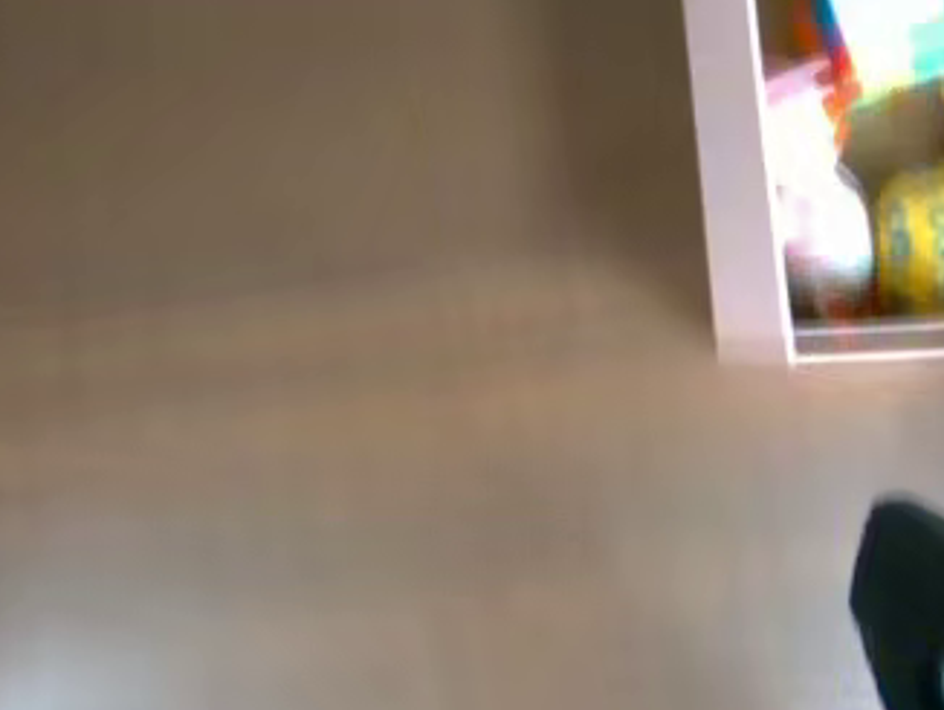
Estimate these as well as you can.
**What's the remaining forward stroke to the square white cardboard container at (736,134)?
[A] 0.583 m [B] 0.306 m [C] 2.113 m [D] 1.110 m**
[B] 0.306 m

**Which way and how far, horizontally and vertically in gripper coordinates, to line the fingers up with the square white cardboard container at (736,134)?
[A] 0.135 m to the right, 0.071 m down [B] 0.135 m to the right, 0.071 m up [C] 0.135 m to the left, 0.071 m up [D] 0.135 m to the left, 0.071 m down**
[A] 0.135 m to the right, 0.071 m down

